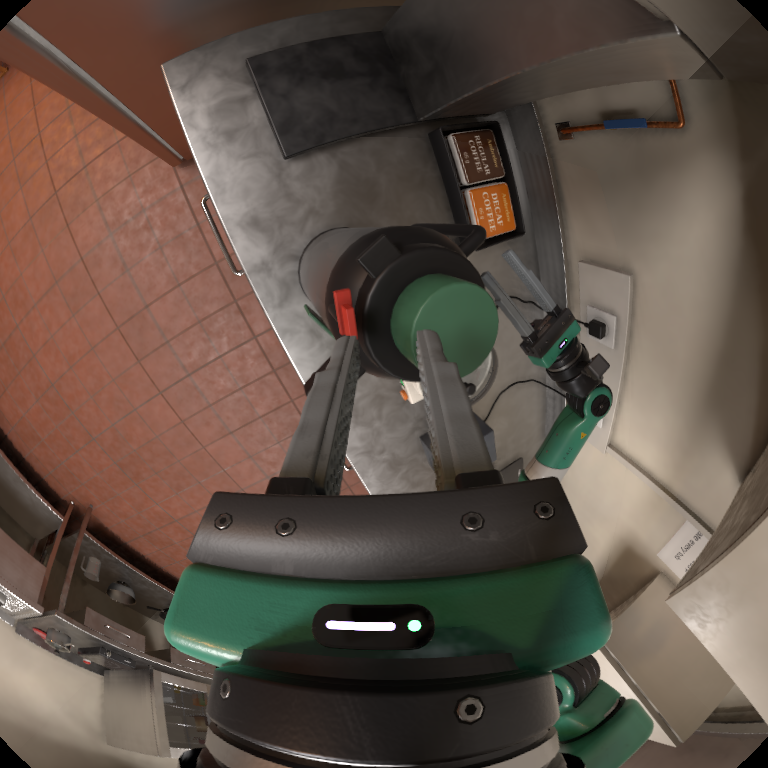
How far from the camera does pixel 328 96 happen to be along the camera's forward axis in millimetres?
364

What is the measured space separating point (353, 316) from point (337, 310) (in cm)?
1.8

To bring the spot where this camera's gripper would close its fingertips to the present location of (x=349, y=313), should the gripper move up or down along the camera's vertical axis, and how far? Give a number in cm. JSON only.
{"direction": "up", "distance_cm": 2.9}

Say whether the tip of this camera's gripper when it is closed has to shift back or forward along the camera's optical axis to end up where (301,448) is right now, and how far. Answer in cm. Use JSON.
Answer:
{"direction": "back", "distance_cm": 7.6}

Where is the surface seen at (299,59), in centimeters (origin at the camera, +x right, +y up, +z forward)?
(-14.1, 54.3, 30.9)

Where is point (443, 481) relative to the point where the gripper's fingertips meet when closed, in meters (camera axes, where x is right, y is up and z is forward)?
(0.014, -0.045, -0.088)

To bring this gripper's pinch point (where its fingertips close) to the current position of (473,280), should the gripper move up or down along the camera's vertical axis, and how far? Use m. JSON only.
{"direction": "up", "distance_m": 0.072}

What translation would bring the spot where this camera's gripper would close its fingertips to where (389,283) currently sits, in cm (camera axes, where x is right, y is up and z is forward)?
(0.2, 5.8, 6.9)

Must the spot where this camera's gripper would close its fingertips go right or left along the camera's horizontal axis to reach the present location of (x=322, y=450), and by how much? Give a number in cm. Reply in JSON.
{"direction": "left", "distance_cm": 2.0}

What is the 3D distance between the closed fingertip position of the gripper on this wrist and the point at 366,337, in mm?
87

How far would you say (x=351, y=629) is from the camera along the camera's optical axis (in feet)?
0.12

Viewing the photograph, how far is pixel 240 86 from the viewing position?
0.32m

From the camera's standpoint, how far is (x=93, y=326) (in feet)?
3.41

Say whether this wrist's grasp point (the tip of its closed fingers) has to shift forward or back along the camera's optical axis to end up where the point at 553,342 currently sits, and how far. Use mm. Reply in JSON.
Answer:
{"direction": "forward", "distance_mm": 203}

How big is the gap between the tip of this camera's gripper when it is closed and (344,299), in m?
0.07

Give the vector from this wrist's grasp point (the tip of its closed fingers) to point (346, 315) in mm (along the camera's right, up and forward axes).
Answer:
(-28, 27, 45)

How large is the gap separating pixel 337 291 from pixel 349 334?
33 millimetres

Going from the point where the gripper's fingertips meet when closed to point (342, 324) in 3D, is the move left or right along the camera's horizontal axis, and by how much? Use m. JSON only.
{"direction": "left", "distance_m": 0.033}

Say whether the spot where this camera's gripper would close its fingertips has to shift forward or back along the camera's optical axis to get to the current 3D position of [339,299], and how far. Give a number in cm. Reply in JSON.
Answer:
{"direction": "forward", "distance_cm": 5.3}

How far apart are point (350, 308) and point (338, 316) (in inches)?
0.74
